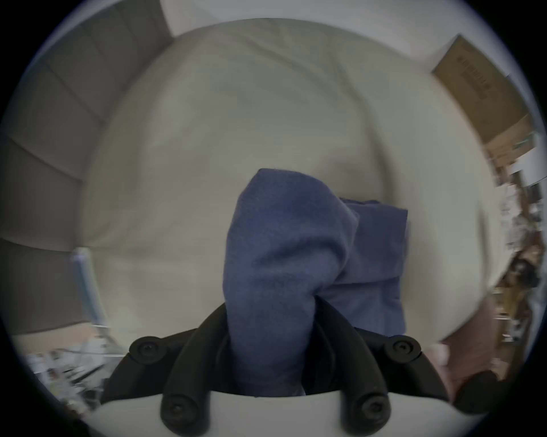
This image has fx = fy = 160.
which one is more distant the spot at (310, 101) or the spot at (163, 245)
spot at (310, 101)
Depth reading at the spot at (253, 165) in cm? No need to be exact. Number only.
19
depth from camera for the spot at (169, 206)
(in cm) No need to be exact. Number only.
19
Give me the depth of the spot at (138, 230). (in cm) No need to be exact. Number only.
19
